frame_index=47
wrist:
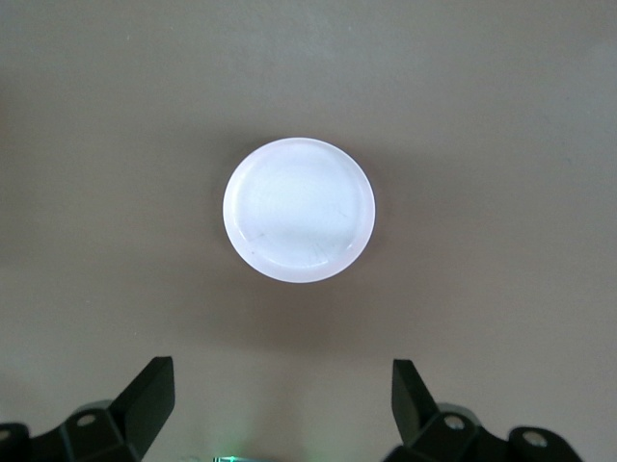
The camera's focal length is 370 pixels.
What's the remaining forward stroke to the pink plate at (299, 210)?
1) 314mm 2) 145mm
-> 1
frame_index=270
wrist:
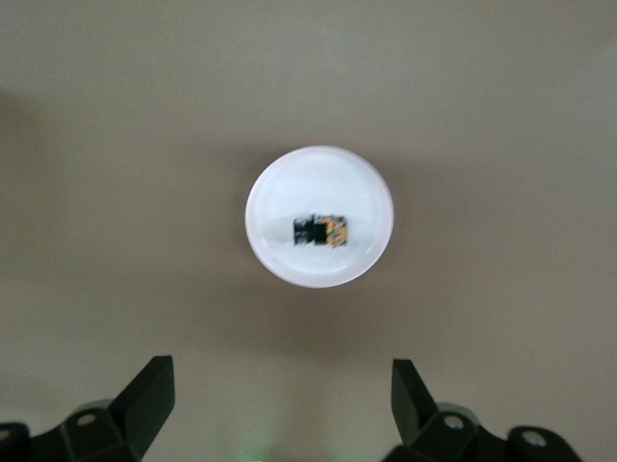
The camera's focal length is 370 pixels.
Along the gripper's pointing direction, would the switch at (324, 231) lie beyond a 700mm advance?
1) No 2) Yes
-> 1
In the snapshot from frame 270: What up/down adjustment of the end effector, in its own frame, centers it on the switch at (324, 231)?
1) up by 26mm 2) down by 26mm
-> 1
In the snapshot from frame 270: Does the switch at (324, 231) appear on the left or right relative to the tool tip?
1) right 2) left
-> 1
